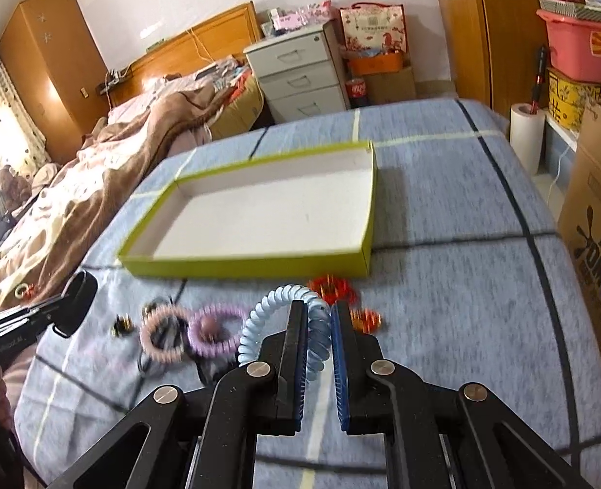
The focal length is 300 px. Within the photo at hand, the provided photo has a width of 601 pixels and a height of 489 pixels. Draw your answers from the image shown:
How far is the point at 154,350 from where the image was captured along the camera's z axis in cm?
21.2

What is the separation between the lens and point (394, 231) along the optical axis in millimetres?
237

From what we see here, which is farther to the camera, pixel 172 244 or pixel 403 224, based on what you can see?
pixel 172 244

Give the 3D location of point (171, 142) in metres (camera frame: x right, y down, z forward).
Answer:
(-0.407, -0.313, 0.841)

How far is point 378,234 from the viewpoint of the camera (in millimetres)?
241

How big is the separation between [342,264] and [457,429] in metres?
0.157

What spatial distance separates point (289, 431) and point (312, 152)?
0.956ft

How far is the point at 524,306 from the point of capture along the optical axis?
0.153 metres

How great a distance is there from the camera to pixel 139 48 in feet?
5.436

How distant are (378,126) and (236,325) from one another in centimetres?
30.2

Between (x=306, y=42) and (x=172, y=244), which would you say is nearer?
(x=172, y=244)

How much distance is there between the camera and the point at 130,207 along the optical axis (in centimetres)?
45.5

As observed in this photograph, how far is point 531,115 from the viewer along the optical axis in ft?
2.317

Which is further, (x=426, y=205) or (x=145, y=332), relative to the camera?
(x=426, y=205)

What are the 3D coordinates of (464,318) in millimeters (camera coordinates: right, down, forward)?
(103, 48, 167)

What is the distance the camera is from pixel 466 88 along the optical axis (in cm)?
109.9

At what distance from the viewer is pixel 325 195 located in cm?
29.7

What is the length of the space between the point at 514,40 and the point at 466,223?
0.925 meters

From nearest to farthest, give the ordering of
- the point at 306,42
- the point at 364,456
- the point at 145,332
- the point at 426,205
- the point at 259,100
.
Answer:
1. the point at 364,456
2. the point at 145,332
3. the point at 426,205
4. the point at 306,42
5. the point at 259,100

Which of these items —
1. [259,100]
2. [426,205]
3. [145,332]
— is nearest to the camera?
[145,332]

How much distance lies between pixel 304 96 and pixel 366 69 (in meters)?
0.382

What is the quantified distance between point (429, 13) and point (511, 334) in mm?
1769

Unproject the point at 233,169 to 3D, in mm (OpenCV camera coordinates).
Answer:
(-83, -91, 355)
